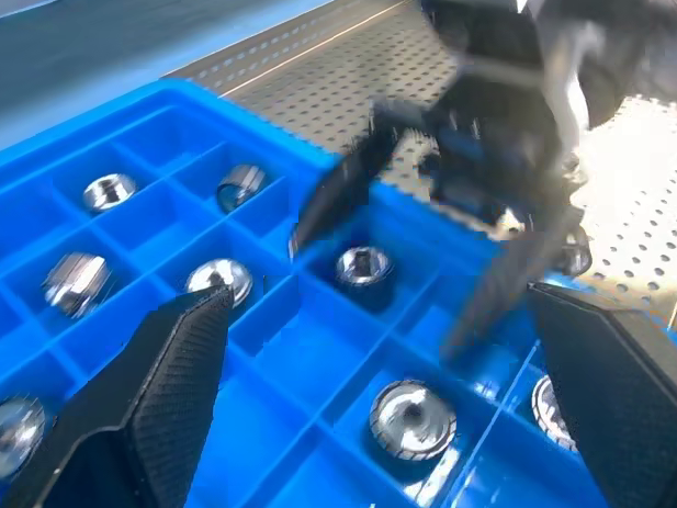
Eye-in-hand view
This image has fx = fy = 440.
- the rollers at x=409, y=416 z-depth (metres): 0.18
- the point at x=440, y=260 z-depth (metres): 0.22
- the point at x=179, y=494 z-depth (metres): 0.07
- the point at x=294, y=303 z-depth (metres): 0.23
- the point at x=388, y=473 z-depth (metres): 0.18
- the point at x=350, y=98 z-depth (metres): 0.42
